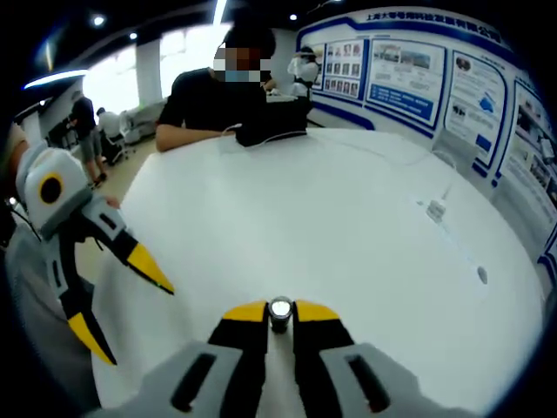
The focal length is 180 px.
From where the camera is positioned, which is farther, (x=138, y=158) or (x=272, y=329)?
(x=138, y=158)

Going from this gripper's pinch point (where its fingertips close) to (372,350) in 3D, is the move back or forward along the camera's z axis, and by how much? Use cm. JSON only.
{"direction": "back", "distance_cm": 7.9}

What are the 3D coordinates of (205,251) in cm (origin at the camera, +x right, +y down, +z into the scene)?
(-9.3, 4.4, 20.9)

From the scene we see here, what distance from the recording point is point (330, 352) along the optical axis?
5.1 cm

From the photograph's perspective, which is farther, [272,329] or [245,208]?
[245,208]

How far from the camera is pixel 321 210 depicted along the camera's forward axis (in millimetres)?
274

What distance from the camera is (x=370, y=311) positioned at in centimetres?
15.6

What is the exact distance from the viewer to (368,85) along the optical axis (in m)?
1.92

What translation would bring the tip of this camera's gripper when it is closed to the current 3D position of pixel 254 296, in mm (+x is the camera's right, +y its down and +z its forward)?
(-31, 20, 46)

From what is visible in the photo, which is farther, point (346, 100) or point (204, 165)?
point (346, 100)

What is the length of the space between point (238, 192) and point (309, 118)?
13.841 ft

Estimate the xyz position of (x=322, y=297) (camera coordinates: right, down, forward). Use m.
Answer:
(0.042, 0.084, 0.171)

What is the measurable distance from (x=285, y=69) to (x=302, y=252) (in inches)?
186.13

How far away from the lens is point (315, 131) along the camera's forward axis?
61.1cm

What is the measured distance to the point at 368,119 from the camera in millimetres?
2218

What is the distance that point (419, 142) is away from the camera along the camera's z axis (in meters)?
1.55

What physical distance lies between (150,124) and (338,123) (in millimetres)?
4117

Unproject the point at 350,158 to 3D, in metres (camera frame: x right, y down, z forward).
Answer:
(0.181, -0.150, 0.439)

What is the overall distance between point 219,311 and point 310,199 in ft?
0.70

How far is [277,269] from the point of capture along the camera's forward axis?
196 millimetres

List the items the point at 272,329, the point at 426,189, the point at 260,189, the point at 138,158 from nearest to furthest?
the point at 272,329
the point at 260,189
the point at 426,189
the point at 138,158

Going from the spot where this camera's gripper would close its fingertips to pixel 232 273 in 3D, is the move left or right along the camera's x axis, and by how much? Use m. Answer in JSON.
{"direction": "left", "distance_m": 0.057}

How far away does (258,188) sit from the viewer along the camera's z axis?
0.31m

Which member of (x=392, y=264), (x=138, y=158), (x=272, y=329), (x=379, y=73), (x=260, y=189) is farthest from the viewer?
(x=138, y=158)

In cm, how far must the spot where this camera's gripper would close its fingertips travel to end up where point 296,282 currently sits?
6.1

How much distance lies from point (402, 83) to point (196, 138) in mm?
2373

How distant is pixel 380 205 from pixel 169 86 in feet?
15.39
